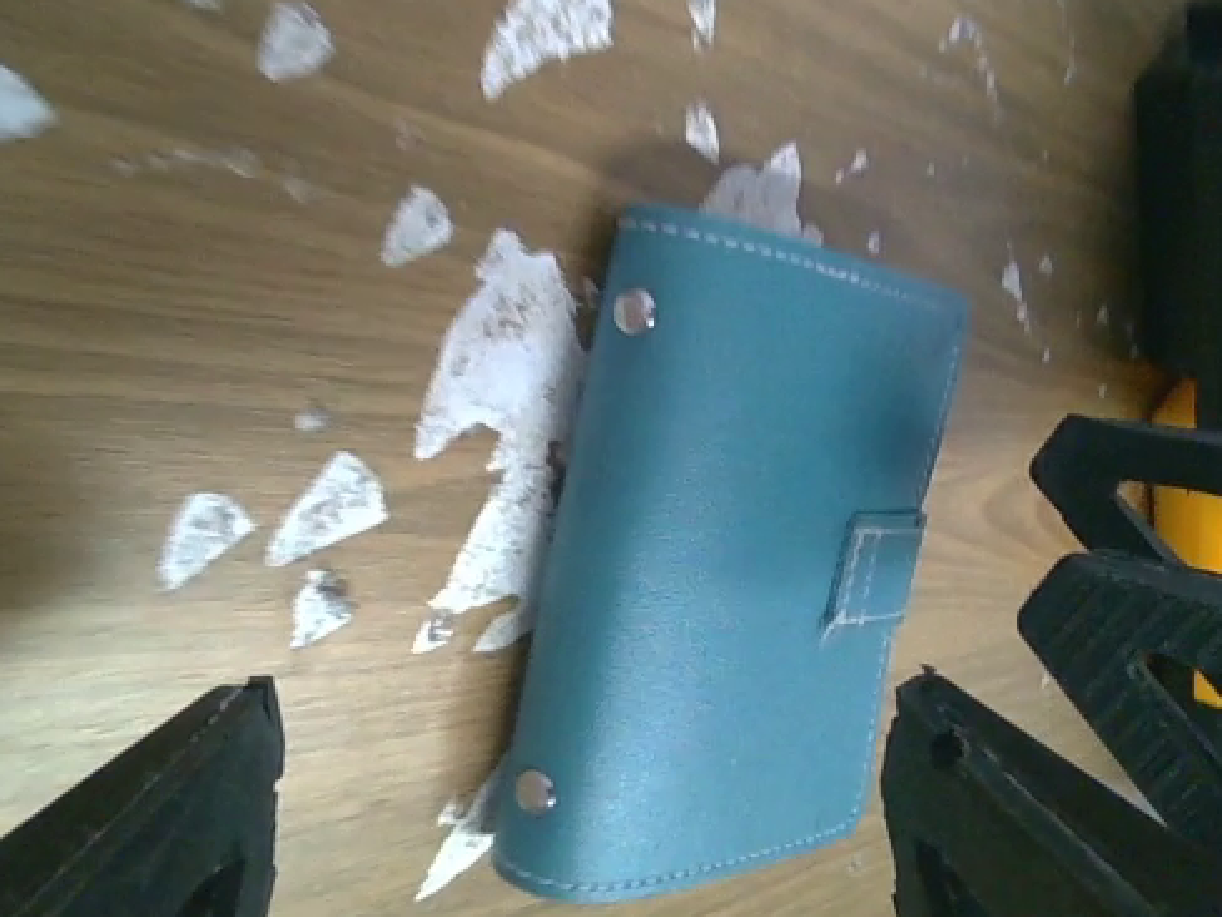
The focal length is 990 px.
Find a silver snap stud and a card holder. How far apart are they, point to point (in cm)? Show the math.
Silver snap stud: pixel (634, 304), depth ≈ 14.2 cm
Card holder: pixel (729, 564), depth ≈ 15.3 cm
Difference in the image plane ≈ 4.2 cm
Depth difference = 15.3 − 14.2 = 1.1 cm
Straight-line distance = √(difference in the image plane² + depth difference²) = √(4.2² + 1.1²) = 4.3 cm
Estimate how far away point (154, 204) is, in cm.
10.6
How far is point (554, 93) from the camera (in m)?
0.14
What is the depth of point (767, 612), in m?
0.16
